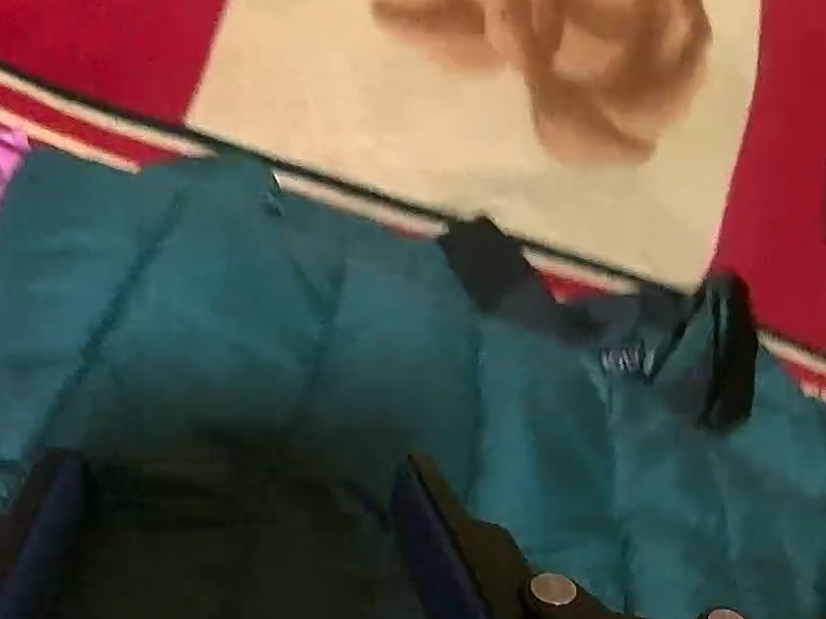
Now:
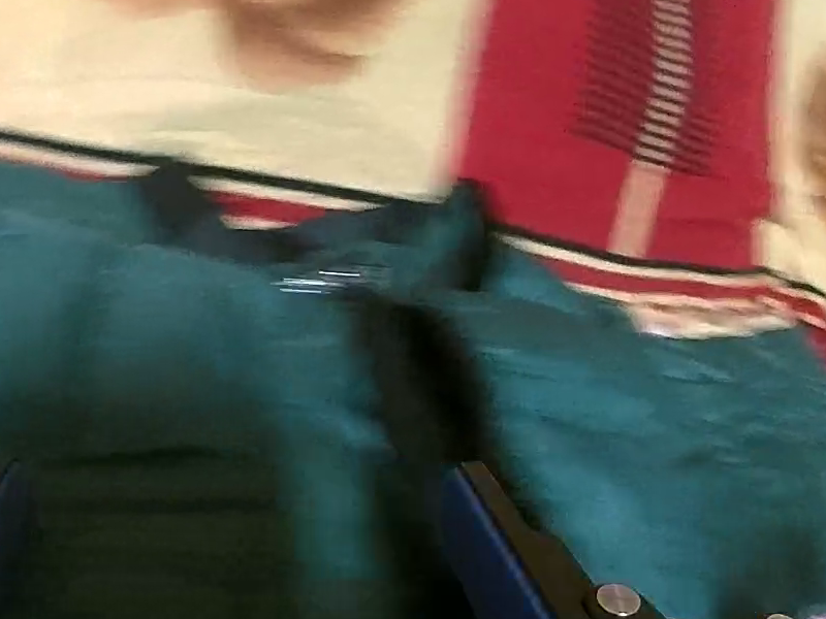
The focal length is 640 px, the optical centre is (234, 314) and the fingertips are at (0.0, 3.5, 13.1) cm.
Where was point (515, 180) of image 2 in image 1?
[762, 275]
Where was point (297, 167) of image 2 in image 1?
[589, 244]
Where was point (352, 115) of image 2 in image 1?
[642, 199]
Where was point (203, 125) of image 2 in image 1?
[509, 191]
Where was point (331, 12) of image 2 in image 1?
[629, 94]
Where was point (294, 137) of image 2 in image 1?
[590, 215]
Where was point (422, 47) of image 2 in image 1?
[704, 140]
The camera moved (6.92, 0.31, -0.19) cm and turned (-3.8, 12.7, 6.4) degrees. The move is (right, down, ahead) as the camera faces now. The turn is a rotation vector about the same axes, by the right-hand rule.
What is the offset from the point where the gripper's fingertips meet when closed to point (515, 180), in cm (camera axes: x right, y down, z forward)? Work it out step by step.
Match in image 1: (762, 275)
Lens distortion: too large to triangulate
Estimated depth ≈ 31.2 cm
Right of the camera ≈ 15.0 cm
Down from the camera ≈ -7.2 cm
From the fingertips = (right, down, depth) - fingertips = (15.0, -7.2, 31.2) - (0.0, 3.5, 13.1) = (15.0, -10.7, 18.1) cm
Would the fingertips close on that exact spot? no
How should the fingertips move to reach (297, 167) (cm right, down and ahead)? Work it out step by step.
Match in image 1: (589, 244)
Lens distortion: too large to triangulate
Estimated depth ≈ 29.7 cm
Right of the camera ≈ 3.0 cm
Down from the camera ≈ -7.0 cm
From the fingertips = (right, down, depth) - fingertips = (3.0, -7.0, 29.7) - (0.0, 3.5, 13.1) = (3.0, -10.5, 16.6) cm
Would the fingertips close on that exact spot? no
